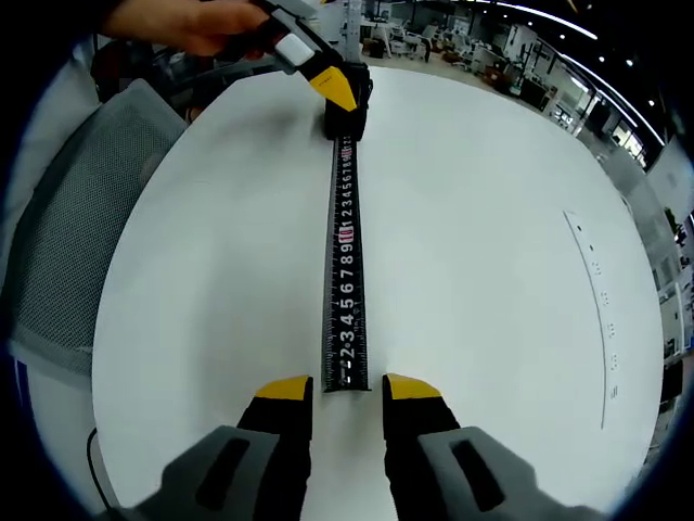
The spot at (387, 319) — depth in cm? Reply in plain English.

About 14.7 centimetres.

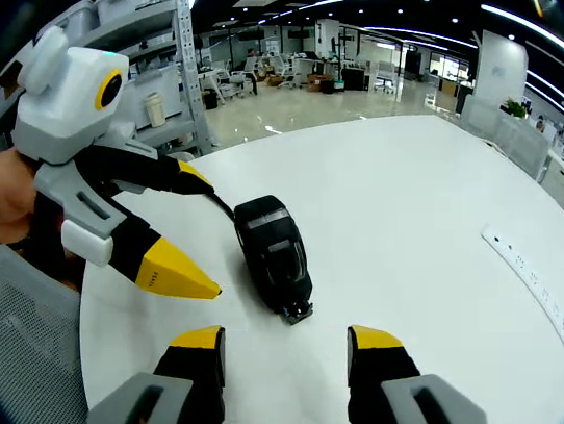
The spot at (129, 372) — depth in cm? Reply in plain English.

About 13.7 centimetres.

